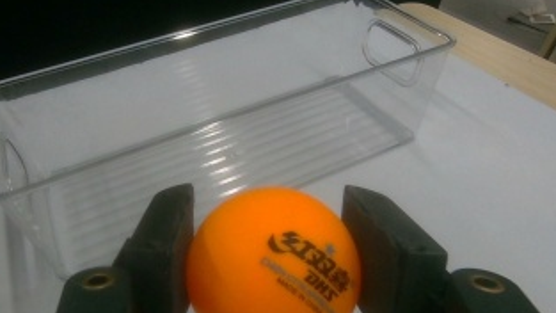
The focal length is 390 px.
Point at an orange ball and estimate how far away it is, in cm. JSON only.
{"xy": [272, 264], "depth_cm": 6.7}
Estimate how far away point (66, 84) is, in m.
0.234
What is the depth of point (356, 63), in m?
0.306
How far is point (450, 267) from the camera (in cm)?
20.5
